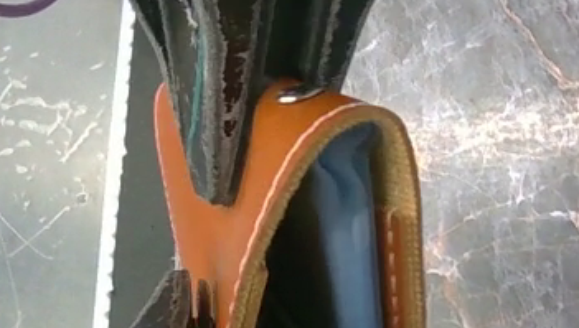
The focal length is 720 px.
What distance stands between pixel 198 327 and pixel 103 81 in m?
0.317

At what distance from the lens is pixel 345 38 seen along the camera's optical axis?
0.108 m

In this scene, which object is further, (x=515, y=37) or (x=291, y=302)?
(x=515, y=37)

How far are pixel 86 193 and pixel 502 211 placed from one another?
0.232m

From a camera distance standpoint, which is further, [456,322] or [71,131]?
[71,131]

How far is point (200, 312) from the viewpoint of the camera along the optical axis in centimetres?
12.0

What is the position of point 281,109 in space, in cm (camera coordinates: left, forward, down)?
(0.1, 10.2, -0.8)

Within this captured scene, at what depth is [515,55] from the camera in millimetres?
286

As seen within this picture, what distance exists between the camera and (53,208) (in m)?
0.414

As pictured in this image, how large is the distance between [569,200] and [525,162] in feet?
0.070

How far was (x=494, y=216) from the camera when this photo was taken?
278mm

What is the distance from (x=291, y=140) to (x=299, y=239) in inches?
0.74

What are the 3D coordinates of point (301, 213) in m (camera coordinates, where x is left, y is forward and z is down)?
(-0.001, 0.102, 0.007)

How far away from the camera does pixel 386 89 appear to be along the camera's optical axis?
31.3cm

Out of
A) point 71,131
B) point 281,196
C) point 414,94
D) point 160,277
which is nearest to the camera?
point 281,196

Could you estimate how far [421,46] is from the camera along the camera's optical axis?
308mm

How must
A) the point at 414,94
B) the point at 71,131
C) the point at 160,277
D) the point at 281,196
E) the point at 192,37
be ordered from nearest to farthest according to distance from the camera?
1. the point at 281,196
2. the point at 192,37
3. the point at 414,94
4. the point at 160,277
5. the point at 71,131

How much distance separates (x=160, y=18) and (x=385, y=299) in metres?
0.063

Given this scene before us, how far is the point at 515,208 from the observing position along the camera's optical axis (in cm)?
27.4

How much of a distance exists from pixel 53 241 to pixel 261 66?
338 millimetres

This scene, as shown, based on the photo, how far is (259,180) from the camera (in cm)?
10.2

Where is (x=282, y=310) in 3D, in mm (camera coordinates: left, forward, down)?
(1, 115, 24)

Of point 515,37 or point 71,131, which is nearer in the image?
point 515,37
